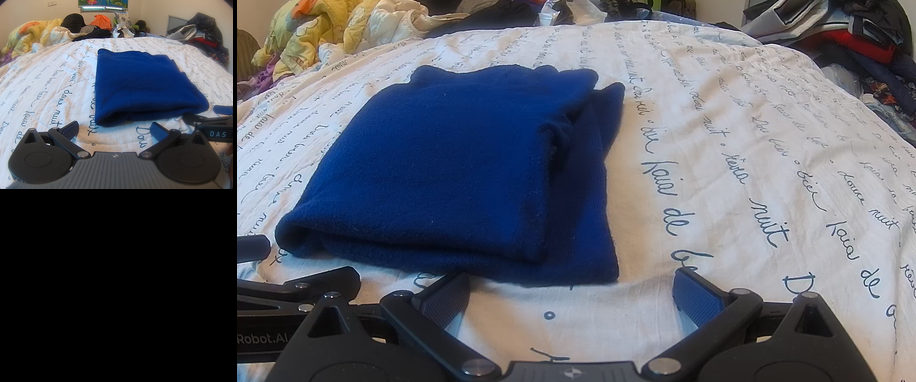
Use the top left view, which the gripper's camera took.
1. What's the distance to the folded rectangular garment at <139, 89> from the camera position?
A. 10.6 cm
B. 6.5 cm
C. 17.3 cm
C.
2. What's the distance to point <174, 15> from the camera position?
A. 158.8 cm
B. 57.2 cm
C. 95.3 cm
A.
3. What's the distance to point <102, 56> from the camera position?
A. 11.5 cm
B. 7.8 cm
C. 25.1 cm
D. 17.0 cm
C.
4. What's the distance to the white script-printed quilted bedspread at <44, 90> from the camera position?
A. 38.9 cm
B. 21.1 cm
B.
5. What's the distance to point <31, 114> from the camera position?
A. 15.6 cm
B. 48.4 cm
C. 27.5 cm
A.
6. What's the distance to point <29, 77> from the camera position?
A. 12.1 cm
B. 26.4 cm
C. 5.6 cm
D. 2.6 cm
B.
